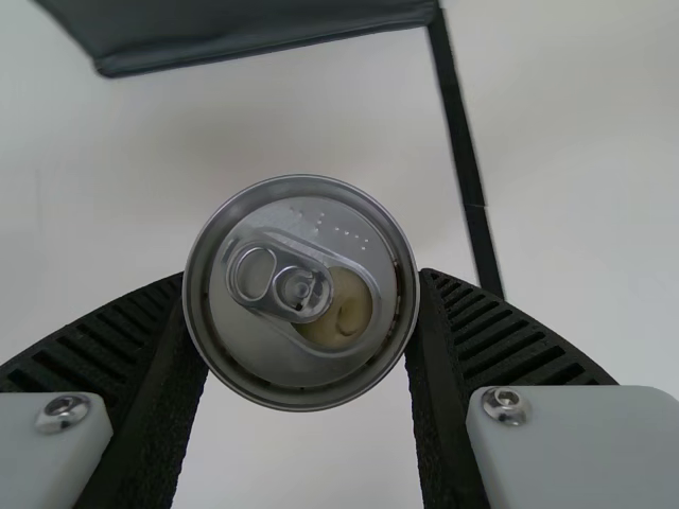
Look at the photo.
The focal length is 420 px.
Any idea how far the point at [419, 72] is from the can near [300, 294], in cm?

The distance is about 31 centimetres.

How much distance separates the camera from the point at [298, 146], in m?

0.34 metres or so.

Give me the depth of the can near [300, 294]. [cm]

Roughly 9 centimetres from the viewpoint.

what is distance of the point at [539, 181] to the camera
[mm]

The camera is 328 millimetres from the point at [539, 181].

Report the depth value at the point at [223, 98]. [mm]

350 millimetres or so.

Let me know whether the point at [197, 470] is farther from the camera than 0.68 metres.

no

